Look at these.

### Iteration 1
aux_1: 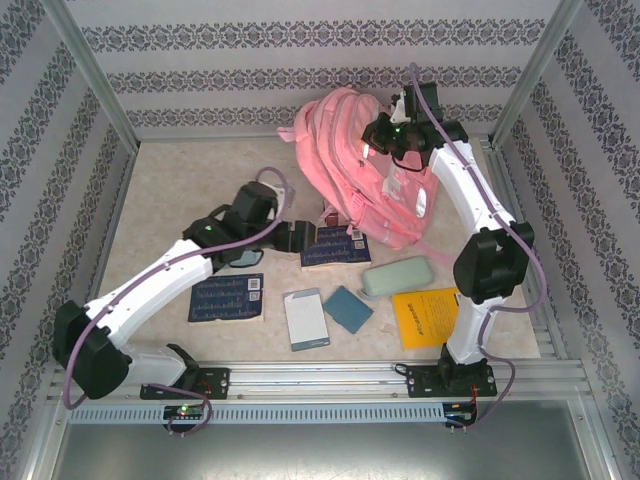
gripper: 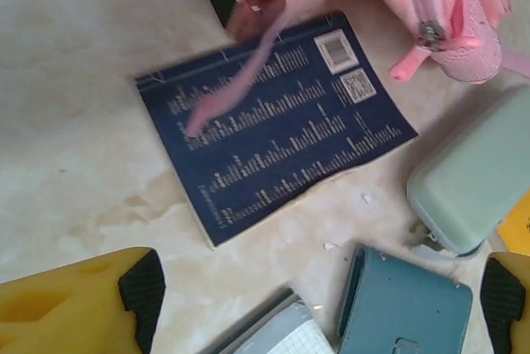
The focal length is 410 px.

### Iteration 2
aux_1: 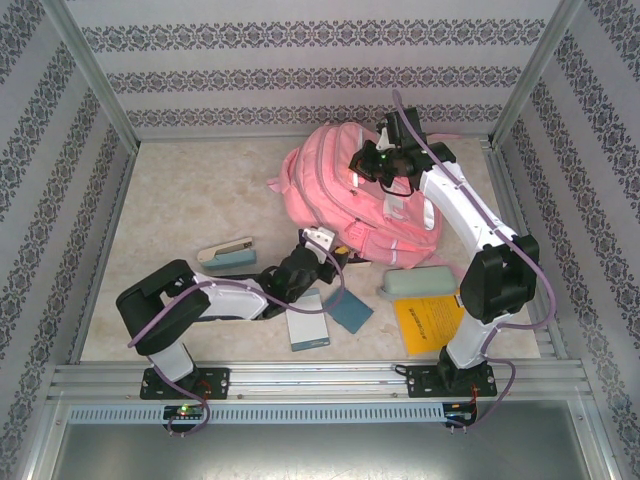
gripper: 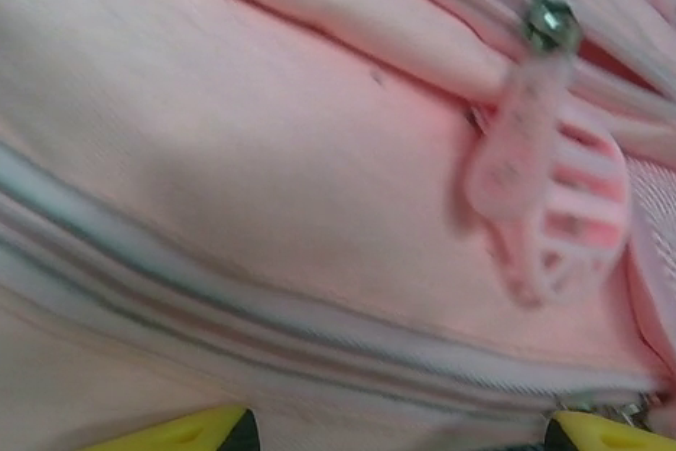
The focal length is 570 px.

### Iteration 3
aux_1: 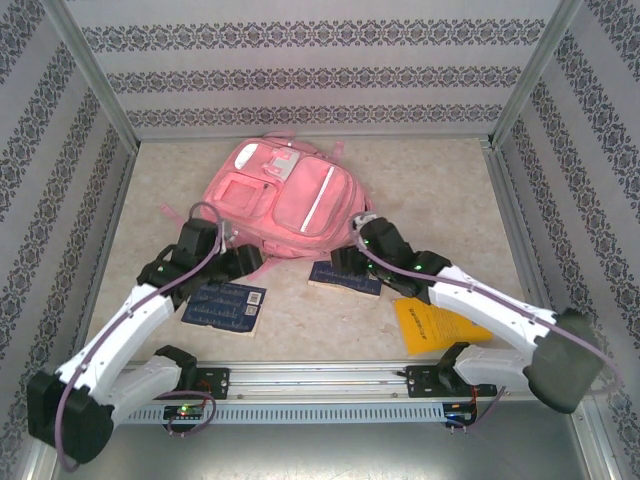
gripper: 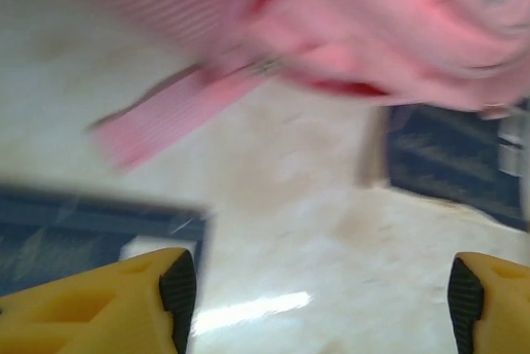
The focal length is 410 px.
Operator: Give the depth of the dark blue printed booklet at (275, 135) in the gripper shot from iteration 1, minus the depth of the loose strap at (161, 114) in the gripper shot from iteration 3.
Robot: 9.4 cm.
